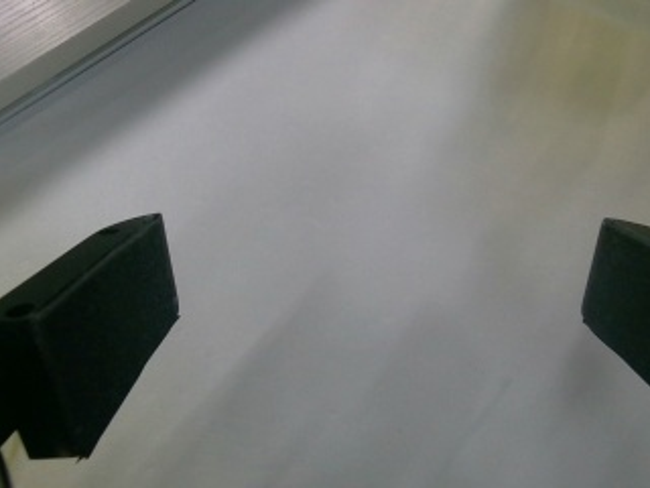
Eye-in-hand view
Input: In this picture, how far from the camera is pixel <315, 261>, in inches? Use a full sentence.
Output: From the viewpoint of this photo, pixel <315, 261> is 5.5 inches away.
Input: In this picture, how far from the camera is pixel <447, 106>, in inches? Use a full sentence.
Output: From the viewpoint of this photo, pixel <447, 106> is 6.5 inches away.
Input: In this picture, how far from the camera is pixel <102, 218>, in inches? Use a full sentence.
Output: From the viewpoint of this photo, pixel <102, 218> is 6.2 inches away.
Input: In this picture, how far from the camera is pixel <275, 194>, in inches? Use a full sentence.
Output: From the viewpoint of this photo, pixel <275, 194> is 6.1 inches away.
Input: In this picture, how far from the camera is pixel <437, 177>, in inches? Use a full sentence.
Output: From the viewpoint of this photo, pixel <437, 177> is 5.9 inches away.
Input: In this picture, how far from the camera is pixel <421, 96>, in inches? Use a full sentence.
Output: From the viewpoint of this photo, pixel <421, 96> is 6.6 inches away.
